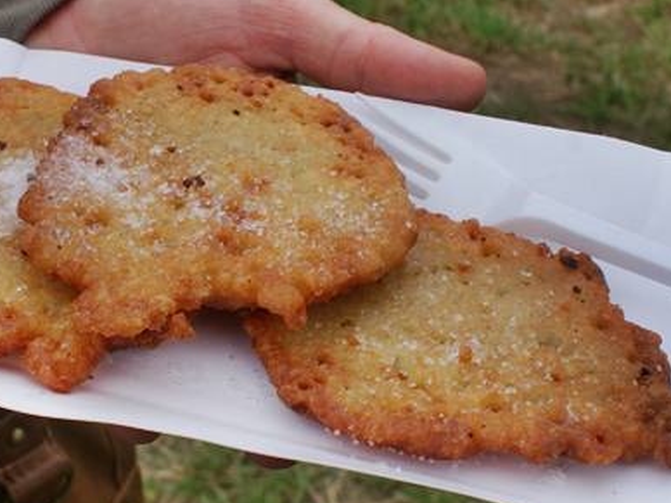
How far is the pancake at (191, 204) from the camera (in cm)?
39.5
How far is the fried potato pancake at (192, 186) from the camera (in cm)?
39.5
